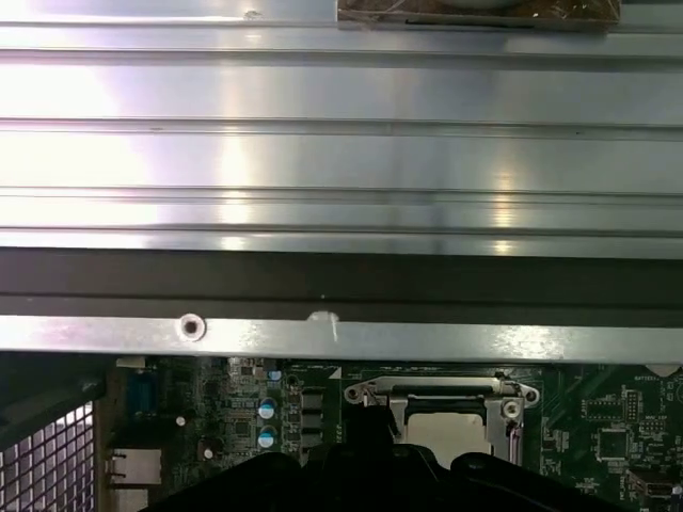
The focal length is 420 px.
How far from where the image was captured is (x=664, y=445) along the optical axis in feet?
0.747

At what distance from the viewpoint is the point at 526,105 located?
0.792 feet

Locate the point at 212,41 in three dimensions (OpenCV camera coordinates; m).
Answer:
(-0.073, -0.125, 0.237)

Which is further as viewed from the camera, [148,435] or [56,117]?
[56,117]

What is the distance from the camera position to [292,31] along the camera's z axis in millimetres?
243

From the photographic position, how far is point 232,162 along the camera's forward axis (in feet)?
0.782

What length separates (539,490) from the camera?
0.098 m

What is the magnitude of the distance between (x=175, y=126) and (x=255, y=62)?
58 millimetres

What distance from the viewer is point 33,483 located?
15.4cm

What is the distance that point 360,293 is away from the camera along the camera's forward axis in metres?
0.074

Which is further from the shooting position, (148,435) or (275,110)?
(275,110)

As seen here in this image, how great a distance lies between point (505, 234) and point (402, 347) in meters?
0.190

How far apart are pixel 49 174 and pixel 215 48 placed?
117 mm

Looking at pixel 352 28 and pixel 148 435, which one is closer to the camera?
pixel 148 435

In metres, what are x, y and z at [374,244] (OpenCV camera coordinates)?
(0.019, -0.009, 0.240)

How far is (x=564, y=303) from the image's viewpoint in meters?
0.075

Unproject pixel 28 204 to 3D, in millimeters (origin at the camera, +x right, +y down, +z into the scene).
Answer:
(-176, -32, 235)

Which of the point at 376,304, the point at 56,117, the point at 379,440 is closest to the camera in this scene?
the point at 376,304

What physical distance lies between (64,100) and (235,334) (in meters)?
0.231

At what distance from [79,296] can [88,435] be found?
0.149m

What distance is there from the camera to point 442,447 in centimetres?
21.9

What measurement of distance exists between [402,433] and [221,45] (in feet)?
0.772

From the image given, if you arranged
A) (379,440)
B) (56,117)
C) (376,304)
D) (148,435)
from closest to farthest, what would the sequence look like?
(376,304) → (379,440) → (148,435) → (56,117)
